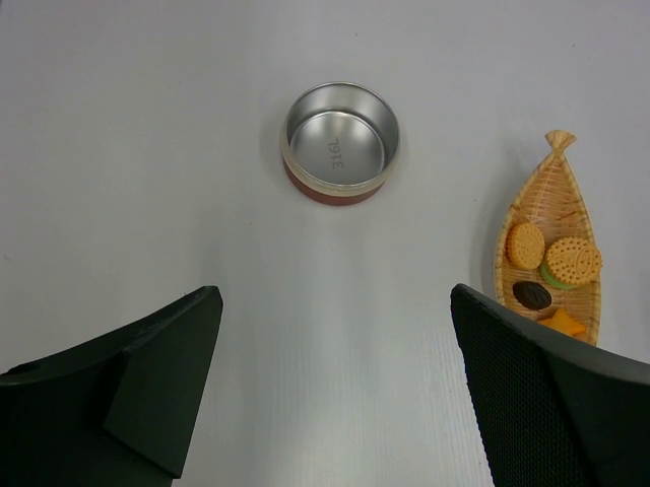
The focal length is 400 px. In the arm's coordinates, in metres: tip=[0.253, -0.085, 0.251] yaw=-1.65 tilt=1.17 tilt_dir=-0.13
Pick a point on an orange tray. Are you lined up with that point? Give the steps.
Orange tray: pixel (558, 167)
Going straight down, the gripper lands at: (307, 336)
Gap right in the image ≈ 0.245 m
Gap up in the image ≈ 0.164 m
Image right, in the arm's axes = (cos(yaw), sin(yaw)) = (cos(-1.65), sin(-1.65)) = (-0.079, -0.997)
Image up, in the arm's axes = (-sin(yaw), cos(yaw)) = (0.997, -0.079)
Move = gap right × image right + gap up × image up = 0.245 × (-0.079, -0.997) + 0.164 × (0.997, -0.079) = (0.144, -0.257) m
New position = tip + move = (0.253, -0.085) + (0.144, -0.257) = (0.397, -0.342) m
Distance to move = √(0.144² + (-0.257)²) = 0.295 m
Lined up (within 0.02 m)? 0.295 ≥ 0.02, so no
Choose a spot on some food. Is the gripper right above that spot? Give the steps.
Food: pixel (571, 260)
Going straight down, the gripper lands at: (307, 336)
Gap right in the image ≈ 0.251 m
Gap up in the image ≈ 0.073 m
Image right, in the arm's axes = (cos(yaw), sin(yaw)) = (cos(-1.65), sin(-1.65)) = (-0.079, -0.997)
Image up, in the arm's axes = (-sin(yaw), cos(yaw)) = (0.997, -0.079)
Move = gap right × image right + gap up × image up = 0.251 × (-0.079, -0.997) + 0.073 × (0.997, -0.079) = (0.053, -0.256) m
New position = tip + move = (0.253, -0.085) + (0.053, -0.256) = (0.306, -0.341) m
Distance to move = √(0.053² + (-0.256)²) = 0.261 m
Lined up (within 0.02 m)? 0.261 ≥ 0.02, so no
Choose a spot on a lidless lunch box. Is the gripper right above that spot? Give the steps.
Lidless lunch box: pixel (340, 137)
Going straight down, the gripper lands at: (307, 336)
Gap right in the image ≈ 0.029 m
Gap up in the image ≈ 0.202 m
Image right, in the arm's axes = (cos(yaw), sin(yaw)) = (cos(-1.65), sin(-1.65)) = (-0.079, -0.997)
Image up, in the arm's axes = (-sin(yaw), cos(yaw)) = (0.997, -0.079)
Move = gap right × image right + gap up × image up = 0.029 × (-0.079, -0.997) + 0.202 × (0.997, -0.079) = (0.199, -0.045) m
New position = tip + move = (0.253, -0.085) + (0.199, -0.045) = (0.452, -0.130) m
Distance to move = √(0.199² + (-0.045)²) = 0.204 m
Lined up (within 0.02 m)? 0.204 ≥ 0.02, so no
